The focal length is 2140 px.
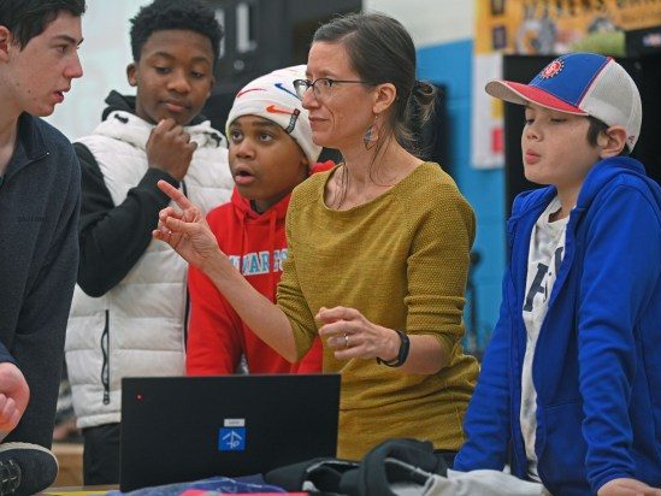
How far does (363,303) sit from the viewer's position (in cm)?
387

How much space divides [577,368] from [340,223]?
2.46ft

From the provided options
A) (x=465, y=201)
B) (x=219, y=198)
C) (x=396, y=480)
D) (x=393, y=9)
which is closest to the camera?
(x=396, y=480)

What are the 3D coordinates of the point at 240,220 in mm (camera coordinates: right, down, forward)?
(-192, -58, 4565)

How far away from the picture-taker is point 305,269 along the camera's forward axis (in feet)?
13.2

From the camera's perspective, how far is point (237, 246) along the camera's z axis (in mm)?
4506

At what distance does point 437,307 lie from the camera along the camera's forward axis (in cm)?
376

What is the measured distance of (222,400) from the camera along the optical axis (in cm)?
332

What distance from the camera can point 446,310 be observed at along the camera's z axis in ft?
12.4

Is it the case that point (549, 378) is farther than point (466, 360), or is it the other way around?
point (466, 360)

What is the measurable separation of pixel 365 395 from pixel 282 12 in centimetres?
828

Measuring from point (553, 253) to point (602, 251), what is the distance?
0.24 meters

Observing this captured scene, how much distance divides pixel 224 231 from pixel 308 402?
3.98 feet

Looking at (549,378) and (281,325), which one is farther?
(281,325)

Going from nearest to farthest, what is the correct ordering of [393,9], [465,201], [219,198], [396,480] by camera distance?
[396,480], [465,201], [219,198], [393,9]

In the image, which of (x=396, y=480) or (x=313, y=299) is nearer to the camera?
(x=396, y=480)

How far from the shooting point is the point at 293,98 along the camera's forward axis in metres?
4.54

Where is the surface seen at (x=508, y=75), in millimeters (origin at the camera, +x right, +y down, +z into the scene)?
(527, -511, 6340)

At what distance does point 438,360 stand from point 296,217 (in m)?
0.53

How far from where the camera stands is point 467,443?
3634 mm

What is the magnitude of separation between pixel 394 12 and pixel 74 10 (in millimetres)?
7313

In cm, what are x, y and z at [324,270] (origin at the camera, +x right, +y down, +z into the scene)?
(-1, 4, 397)

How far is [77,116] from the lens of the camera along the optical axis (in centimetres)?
853
